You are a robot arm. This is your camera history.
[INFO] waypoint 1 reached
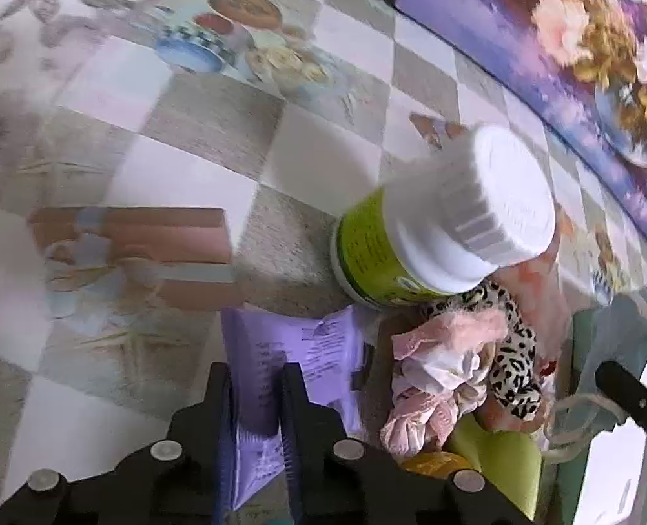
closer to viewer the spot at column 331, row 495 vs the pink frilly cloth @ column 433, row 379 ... the spot at column 331, row 495
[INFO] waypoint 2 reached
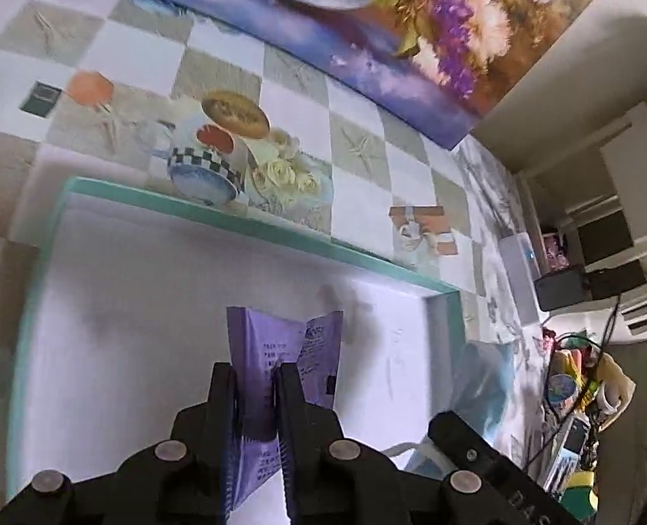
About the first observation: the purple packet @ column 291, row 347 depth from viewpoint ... 13.1cm
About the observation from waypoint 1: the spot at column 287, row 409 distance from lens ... 10.2cm
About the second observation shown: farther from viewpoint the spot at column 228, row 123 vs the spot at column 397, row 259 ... the spot at column 397, row 259
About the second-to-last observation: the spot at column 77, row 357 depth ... 13.7cm
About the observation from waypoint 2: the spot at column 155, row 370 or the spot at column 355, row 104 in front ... the spot at column 155, row 370
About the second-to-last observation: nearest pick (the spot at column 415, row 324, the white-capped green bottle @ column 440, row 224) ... the white-capped green bottle @ column 440, row 224
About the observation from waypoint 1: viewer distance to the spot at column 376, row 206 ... 16.2cm
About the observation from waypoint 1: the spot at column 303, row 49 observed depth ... 24.1cm
